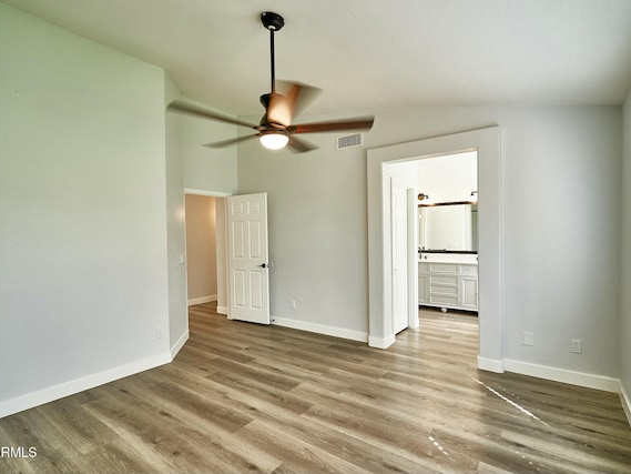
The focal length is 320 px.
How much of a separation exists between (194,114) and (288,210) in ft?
9.04

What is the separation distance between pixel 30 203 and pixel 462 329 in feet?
17.5

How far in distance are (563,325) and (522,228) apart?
99 centimetres

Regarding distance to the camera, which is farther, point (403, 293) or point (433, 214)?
point (433, 214)

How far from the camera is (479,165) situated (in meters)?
3.40

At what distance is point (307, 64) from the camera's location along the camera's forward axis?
9.67 ft

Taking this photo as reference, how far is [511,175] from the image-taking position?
328cm

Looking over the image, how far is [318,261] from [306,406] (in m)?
2.31

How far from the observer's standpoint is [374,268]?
4150 mm

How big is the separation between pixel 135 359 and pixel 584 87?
481 cm

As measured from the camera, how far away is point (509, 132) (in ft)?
10.7

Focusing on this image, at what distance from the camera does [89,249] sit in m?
3.07

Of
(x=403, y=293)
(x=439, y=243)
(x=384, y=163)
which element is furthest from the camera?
(x=439, y=243)

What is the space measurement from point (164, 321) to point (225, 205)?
237 centimetres

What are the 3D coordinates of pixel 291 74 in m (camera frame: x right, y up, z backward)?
(-0.24, 1.58, -3.17)

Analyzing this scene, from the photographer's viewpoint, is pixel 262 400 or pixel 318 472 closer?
pixel 318 472

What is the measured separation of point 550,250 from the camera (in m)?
3.14

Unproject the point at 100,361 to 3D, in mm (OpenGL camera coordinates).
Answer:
(-2116, -1221, -3157)

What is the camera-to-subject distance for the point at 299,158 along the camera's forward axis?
4.83 meters

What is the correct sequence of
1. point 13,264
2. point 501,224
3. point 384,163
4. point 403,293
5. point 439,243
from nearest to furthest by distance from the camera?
point 13,264 < point 501,224 < point 384,163 < point 403,293 < point 439,243

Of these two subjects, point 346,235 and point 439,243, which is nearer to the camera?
point 346,235

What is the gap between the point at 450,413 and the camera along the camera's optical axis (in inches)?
102

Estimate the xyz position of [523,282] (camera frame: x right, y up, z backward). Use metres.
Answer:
(2.09, -0.46, -3.27)
